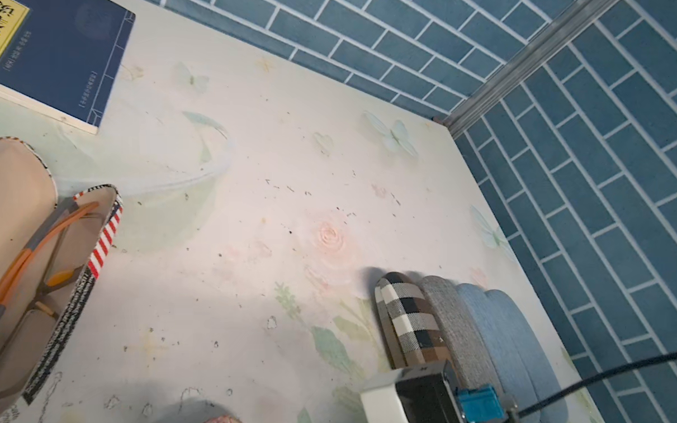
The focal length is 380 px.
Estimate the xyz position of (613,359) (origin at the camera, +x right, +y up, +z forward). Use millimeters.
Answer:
(419, -223, 690)

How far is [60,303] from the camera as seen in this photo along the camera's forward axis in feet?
0.63

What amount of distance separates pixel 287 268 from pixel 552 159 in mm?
612

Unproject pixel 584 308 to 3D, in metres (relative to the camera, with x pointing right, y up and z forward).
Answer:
(0.395, -0.157, 0.726)

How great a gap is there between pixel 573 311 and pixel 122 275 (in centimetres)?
74.0

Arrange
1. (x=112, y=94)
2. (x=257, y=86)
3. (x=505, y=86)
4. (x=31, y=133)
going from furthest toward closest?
(x=505, y=86), (x=257, y=86), (x=112, y=94), (x=31, y=133)

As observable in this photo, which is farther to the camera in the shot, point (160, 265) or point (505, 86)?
point (505, 86)

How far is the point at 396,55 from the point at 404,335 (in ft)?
1.64

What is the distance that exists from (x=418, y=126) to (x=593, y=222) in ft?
1.05

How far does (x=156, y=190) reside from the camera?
314 millimetres

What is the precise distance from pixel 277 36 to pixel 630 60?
1.837 ft

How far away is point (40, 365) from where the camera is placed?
156 mm

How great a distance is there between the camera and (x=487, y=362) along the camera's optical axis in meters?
0.44

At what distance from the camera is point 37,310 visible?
193 mm

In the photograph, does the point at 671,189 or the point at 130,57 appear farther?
the point at 671,189

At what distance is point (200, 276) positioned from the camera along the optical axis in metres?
0.30

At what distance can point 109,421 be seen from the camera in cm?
20.3

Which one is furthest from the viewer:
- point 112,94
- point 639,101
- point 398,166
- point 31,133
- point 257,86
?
point 639,101

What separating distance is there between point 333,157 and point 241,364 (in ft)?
1.04

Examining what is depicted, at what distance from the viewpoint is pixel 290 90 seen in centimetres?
56.1

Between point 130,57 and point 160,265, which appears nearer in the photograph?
point 160,265

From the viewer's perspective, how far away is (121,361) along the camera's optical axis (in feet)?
0.74

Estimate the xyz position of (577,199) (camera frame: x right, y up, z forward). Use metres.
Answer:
(0.392, 0.013, 0.758)
